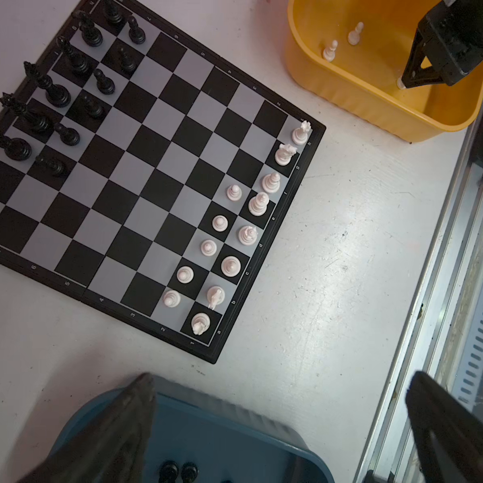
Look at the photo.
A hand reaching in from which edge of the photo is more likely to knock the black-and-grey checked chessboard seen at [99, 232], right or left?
left
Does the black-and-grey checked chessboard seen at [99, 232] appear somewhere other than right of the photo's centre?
yes
